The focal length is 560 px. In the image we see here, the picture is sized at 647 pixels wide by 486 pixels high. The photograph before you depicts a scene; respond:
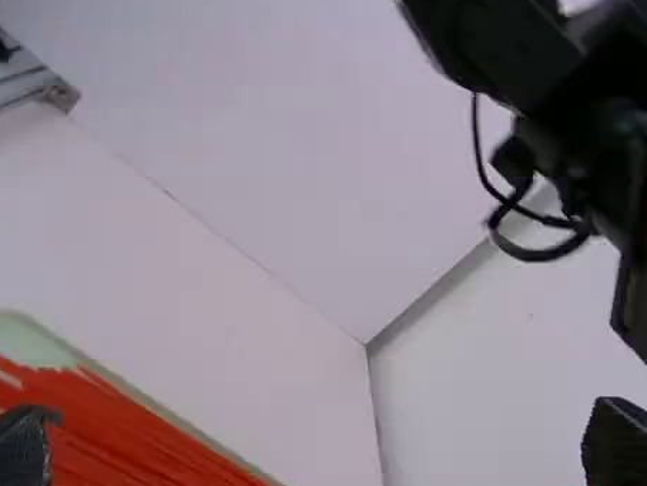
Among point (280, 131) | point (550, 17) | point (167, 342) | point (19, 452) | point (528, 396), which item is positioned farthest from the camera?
point (280, 131)

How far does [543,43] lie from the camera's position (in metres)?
0.236

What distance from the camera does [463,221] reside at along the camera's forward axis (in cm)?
91.0

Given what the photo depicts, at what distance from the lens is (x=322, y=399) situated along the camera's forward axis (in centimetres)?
77.2

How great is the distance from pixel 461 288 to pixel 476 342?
0.451 feet

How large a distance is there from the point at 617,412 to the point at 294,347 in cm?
74.7

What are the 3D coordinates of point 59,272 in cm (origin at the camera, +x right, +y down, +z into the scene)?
(-27.1, 3.0, 56.9)

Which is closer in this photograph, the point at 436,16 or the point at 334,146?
the point at 436,16

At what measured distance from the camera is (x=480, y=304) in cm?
87.6

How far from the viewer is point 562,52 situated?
0.236m

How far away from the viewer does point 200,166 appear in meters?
0.849

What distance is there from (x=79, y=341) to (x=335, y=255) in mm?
478

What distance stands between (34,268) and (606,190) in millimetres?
514

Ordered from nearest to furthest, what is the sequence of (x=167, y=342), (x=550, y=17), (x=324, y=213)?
(x=550, y=17)
(x=167, y=342)
(x=324, y=213)

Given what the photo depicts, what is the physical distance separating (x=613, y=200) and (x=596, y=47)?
0.073m

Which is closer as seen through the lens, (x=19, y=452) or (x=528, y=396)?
(x=19, y=452)

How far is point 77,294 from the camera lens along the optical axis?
0.567 metres

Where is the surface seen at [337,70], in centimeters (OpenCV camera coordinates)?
(1.9, -24.8, 79.6)

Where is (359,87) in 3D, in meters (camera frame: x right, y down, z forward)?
(0.053, -0.226, 0.807)

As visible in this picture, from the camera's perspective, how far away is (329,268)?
934 millimetres

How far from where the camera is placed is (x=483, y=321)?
842 mm

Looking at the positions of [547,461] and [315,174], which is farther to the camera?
[315,174]

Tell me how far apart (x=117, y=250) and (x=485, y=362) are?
510mm
